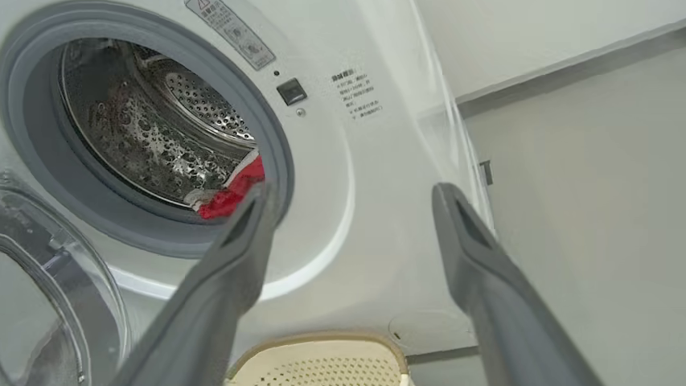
Q: What depth would a depth sensor at the camera report for the surface at (72, 228)? Use metres. Return JSON.
A: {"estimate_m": 0.50}
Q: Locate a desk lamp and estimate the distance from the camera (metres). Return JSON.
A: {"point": null, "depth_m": null}
